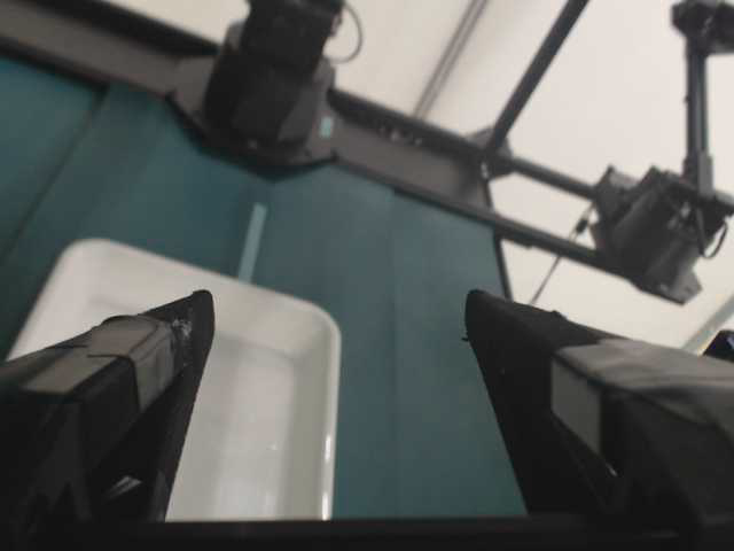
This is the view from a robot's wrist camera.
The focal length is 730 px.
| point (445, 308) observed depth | 26.9 inches |
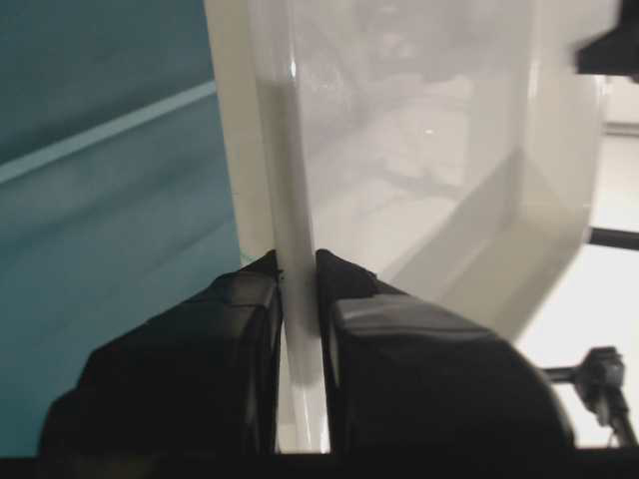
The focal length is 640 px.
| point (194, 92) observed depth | 24.9 inches |
